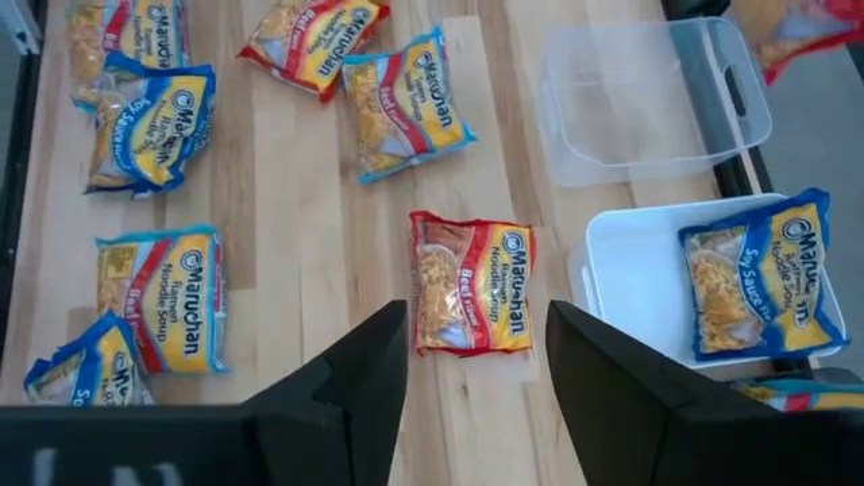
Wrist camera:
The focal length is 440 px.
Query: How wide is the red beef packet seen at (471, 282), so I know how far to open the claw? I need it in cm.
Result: I'd say 10.4 cm.
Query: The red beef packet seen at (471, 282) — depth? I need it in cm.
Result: Maybe 40.0 cm.
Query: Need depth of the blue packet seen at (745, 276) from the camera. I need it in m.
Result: The blue packet seen at (745, 276) sits about 0.379 m away.
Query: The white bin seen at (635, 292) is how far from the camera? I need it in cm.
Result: 43.0 cm or so.
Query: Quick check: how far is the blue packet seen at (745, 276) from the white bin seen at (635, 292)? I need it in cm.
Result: Around 9.3 cm.
